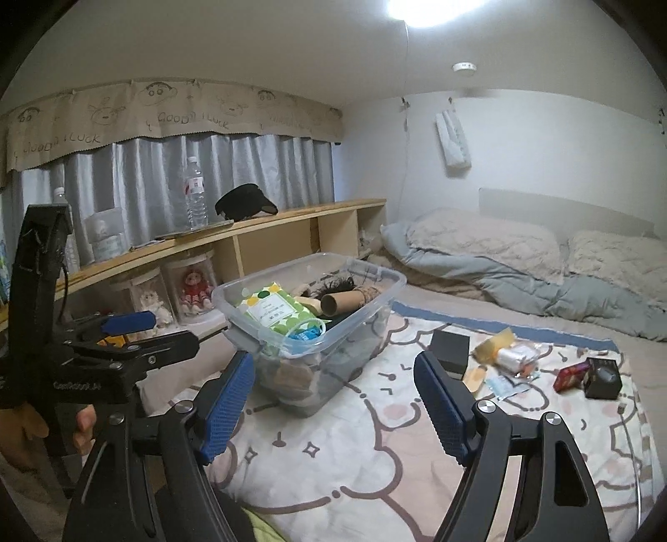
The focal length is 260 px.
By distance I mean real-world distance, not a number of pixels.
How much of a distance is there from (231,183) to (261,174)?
0.160m

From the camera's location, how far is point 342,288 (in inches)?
25.26

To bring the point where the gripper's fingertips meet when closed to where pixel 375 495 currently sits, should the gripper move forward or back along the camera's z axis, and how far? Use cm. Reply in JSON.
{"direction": "forward", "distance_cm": 13.3}

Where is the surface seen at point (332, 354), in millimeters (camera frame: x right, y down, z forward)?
(-6, 115, 427)

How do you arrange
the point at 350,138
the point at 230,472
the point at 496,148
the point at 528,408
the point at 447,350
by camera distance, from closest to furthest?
the point at 230,472 → the point at 528,408 → the point at 447,350 → the point at 496,148 → the point at 350,138

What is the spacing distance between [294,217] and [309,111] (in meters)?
0.797

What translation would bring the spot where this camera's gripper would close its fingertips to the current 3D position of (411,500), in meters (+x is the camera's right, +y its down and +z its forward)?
(0.101, 0.251, 0.117)

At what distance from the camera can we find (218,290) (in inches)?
17.93

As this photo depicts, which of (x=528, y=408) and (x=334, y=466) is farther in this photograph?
(x=528, y=408)

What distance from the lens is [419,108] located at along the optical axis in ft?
3.702

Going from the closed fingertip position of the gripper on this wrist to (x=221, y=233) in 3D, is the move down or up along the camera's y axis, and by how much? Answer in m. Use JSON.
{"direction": "up", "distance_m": 0.189}

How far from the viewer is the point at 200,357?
0.597 meters

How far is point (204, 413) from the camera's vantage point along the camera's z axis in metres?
0.076

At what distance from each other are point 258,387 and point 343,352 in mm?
200

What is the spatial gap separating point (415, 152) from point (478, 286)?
0.851m

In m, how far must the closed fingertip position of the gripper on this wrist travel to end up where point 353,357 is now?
0.402

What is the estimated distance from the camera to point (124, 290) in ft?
1.710

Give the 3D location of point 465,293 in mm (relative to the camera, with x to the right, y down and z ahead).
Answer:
(495, 26, 896)

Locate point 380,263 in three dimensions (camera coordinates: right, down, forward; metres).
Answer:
(0.190, -0.101, 1.088)

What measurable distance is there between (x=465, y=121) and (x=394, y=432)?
4.624 ft

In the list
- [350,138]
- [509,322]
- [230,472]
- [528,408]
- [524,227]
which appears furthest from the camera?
[350,138]

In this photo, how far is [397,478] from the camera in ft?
0.947

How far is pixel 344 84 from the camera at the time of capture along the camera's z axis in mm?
1019

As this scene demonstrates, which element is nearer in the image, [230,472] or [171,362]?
[171,362]

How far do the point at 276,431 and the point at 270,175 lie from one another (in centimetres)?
110.2

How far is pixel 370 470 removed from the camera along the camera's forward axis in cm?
30.7

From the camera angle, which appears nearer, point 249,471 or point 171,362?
point 171,362
